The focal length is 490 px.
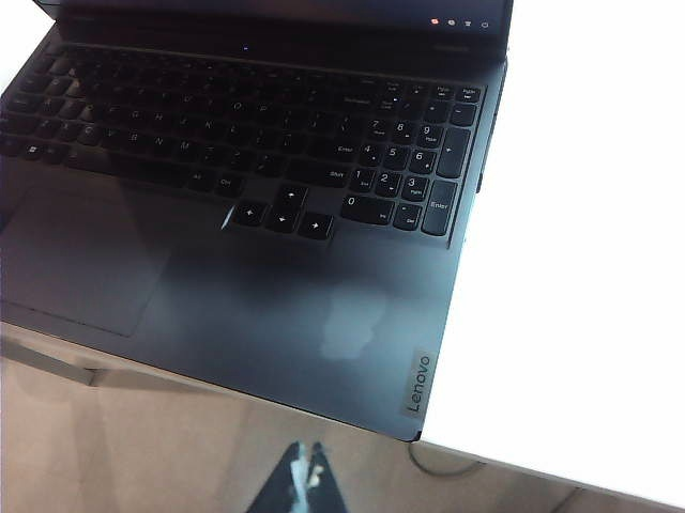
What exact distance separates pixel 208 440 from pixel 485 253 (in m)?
0.91

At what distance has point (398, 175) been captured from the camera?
282 mm

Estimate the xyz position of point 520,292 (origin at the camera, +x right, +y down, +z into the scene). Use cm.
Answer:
(9.1, 2.0, 25.8)

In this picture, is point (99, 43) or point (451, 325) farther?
point (99, 43)

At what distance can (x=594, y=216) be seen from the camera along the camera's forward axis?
27.2cm

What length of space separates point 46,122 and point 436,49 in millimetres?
276

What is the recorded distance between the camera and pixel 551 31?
0.34 m

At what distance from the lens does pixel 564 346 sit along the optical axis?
24.3 cm

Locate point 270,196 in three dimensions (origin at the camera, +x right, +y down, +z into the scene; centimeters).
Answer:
(-4.7, -3.5, 29.1)

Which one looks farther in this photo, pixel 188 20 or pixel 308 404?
pixel 188 20

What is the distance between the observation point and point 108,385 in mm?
1104

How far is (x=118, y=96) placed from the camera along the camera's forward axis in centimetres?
34.8

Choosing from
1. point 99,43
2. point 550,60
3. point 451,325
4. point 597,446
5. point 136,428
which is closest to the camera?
point 597,446

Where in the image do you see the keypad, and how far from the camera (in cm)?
[405, 160], 28.6 cm

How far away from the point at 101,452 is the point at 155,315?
957 millimetres

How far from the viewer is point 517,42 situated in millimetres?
338

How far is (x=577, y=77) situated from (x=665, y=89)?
0.05 m

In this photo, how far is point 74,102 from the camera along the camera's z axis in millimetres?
352
